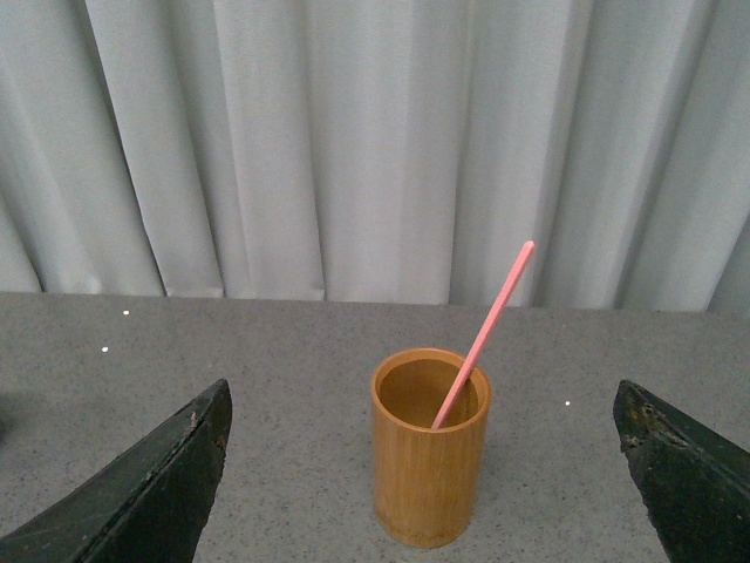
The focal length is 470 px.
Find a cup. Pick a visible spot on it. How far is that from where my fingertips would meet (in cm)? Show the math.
Where the fingertips would meet: at (412, 392), depth ≈ 10.0 cm
Cup: at (425, 466), depth ≈ 30.1 cm
Ahead = object depth - fingertip depth = 30.1 - 10.0 = 20.1 cm
Right of the fingertips ≈ 2.5 cm
Down from the fingertips ≈ 9.3 cm
Distance = √(ahead² + right² + down²) = √(20.1² + 2.5² + 9.3²) = 22.3 cm
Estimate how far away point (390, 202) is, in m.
0.56
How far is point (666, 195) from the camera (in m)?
0.61
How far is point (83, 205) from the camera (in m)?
0.59
